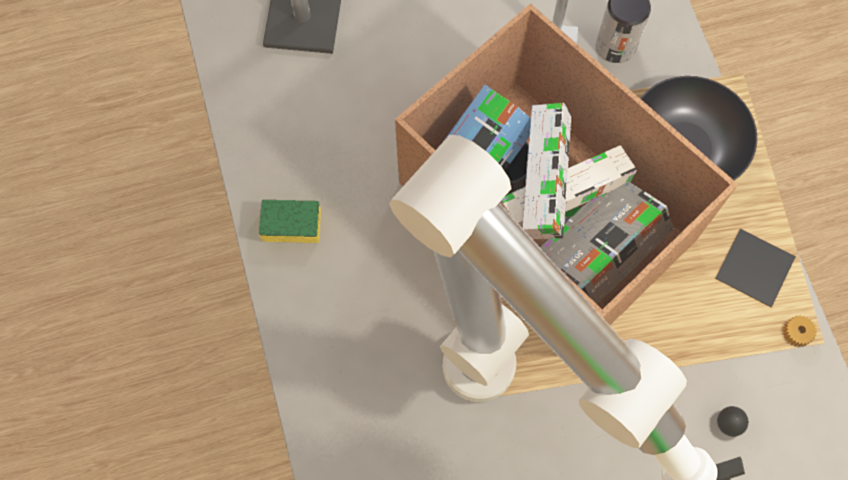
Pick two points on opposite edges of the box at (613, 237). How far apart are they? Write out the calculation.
True size ≈ 11.2 cm
Opposite edges: (583, 207), (638, 263)
Size in pixels = sqrt((638 - 583)^2 + (263 - 207)^2) = 78 px
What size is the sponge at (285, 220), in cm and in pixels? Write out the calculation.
True size ≈ 8.8 cm
Opposite edges: (260, 220), (319, 222)
Size in pixels = sqrt((319 - 260)^2 + (222 - 220)^2) = 59 px
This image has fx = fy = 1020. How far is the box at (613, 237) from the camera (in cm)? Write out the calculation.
Depth = focal length * true size / size in pixels = 1020 * 11.2 / 78 = 146.5 cm
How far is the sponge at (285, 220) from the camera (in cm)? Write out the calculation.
Depth = focal length * true size / size in pixels = 1020 * 8.8 / 59 = 152.1 cm
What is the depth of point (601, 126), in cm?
150.9
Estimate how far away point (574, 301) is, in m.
1.02
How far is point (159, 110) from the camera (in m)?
2.38
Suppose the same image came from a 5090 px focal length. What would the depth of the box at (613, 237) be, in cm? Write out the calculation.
Depth = focal length * true size / size in pixels = 5090 * 11.2 / 78 = 730.9 cm
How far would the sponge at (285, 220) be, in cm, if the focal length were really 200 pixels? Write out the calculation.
Depth = focal length * true size / size in pixels = 200 * 8.8 / 59 = 29.8 cm
